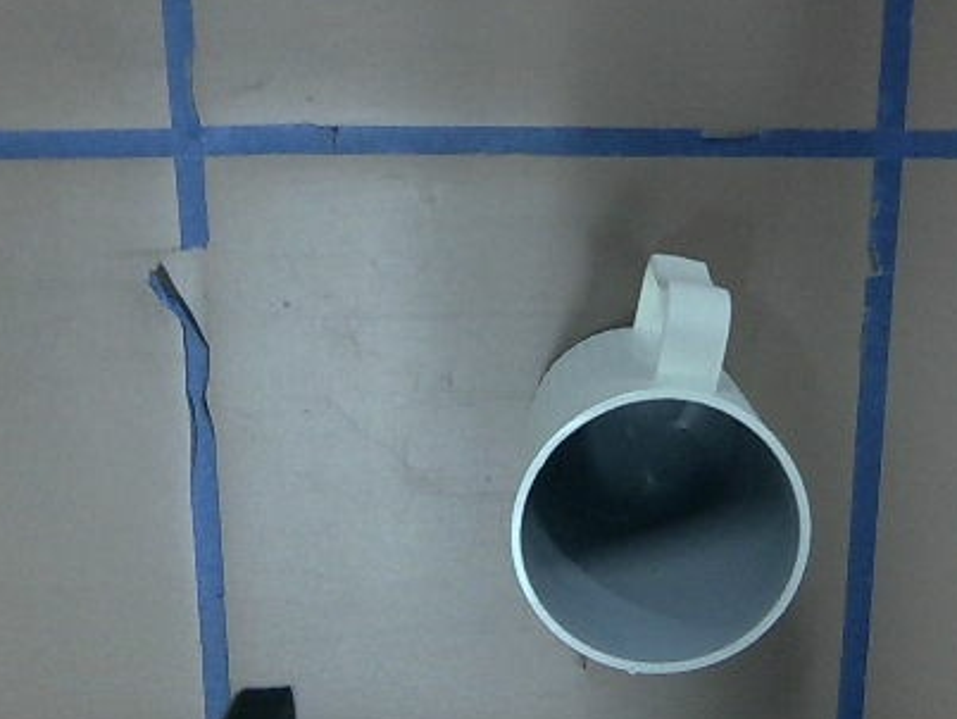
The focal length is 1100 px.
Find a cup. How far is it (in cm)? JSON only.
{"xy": [662, 527], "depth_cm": 39.1}
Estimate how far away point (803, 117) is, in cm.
37.5
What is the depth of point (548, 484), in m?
0.392
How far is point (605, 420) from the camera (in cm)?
39.3
